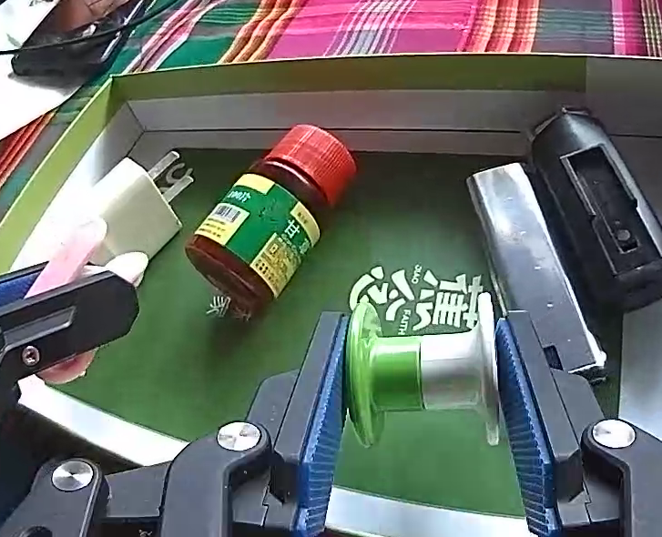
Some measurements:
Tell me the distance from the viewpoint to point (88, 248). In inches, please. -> 6.1 inches
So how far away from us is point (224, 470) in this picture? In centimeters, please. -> 7.9 centimeters
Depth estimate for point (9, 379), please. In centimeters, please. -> 10.4 centimeters
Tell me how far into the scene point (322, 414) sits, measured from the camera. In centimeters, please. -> 9.3 centimeters
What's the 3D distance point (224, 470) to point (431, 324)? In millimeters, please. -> 92 millimeters
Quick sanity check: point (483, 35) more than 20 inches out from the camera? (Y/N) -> N
